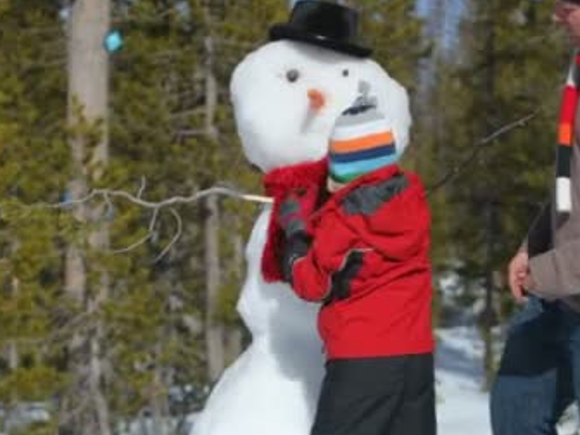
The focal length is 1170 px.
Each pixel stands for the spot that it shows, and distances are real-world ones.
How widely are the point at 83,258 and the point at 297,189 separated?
8099mm

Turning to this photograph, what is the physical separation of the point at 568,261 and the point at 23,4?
16855 millimetres

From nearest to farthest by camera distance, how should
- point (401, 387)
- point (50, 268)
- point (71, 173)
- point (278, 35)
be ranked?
point (401, 387)
point (278, 35)
point (71, 173)
point (50, 268)

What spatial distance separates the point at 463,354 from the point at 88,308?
22992 millimetres

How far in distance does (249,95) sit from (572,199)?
47.9 inches

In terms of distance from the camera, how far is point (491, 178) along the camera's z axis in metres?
25.2

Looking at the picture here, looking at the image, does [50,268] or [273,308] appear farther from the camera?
[50,268]

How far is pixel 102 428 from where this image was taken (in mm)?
12305

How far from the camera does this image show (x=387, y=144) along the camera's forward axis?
333 centimetres

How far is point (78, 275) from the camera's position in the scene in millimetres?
11973

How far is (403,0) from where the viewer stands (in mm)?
22205

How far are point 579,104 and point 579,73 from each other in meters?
0.11

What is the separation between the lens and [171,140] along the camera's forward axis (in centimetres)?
1912

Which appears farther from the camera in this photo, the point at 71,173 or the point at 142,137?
the point at 142,137

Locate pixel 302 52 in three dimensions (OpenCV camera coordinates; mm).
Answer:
(42, -541, 3824)

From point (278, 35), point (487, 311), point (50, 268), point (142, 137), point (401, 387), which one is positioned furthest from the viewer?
point (487, 311)

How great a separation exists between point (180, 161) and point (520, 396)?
611 inches

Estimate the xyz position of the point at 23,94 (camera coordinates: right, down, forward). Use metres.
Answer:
(-4.30, -1.99, 18.78)

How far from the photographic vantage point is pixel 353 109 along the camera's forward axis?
3.47 m

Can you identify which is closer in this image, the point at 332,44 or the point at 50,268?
the point at 332,44

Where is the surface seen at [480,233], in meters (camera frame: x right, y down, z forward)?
(4.35, 0.37, 26.71)

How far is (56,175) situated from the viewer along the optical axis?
11988 mm

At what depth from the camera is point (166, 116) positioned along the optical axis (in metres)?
18.5
